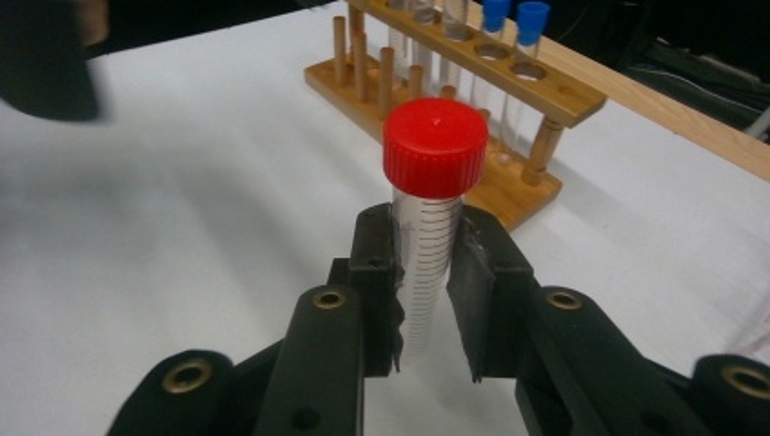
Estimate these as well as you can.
[request] How much is the width of the red screw cap at <436, 133>?
[reply] 1.7 centimeters
[request] How far from the camera would you say the wooden rack at <520, 173> is?
[A] 28.5 centimeters
[B] 14.4 centimeters
[reply] A
